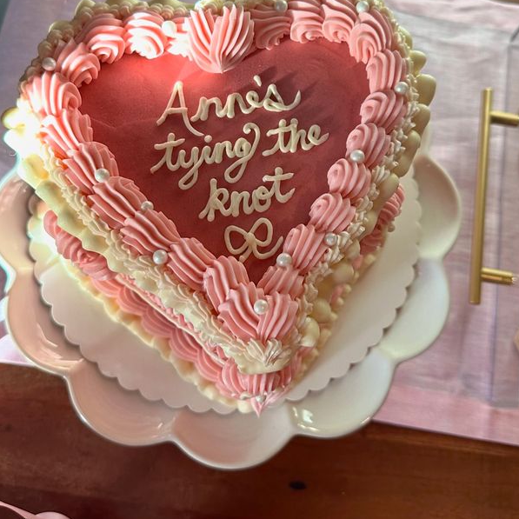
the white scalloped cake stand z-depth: 67.0 centimetres
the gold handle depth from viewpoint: 75.3 centimetres
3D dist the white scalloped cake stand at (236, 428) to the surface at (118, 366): 8.5 centimetres
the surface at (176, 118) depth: 63.9 centimetres
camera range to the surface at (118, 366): 67.3 centimetres
